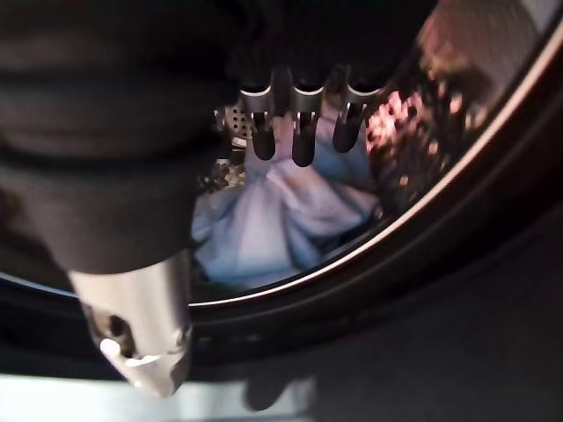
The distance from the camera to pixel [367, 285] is 6 in.
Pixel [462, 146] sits 6 in from the camera.
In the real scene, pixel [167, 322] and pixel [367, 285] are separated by 5 in, point to point.
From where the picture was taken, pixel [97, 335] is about 3 in away.
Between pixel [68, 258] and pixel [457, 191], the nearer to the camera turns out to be pixel [68, 258].
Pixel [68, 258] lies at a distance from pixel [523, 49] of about 7 in.
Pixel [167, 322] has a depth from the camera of 3 in.
